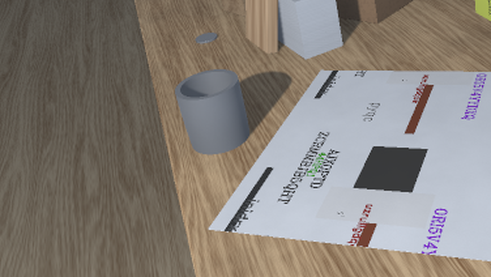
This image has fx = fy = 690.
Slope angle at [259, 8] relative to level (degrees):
78
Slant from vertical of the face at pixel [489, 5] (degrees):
0
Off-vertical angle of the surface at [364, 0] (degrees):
0
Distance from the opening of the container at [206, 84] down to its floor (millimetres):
43
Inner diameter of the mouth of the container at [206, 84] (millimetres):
39
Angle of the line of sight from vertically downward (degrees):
60
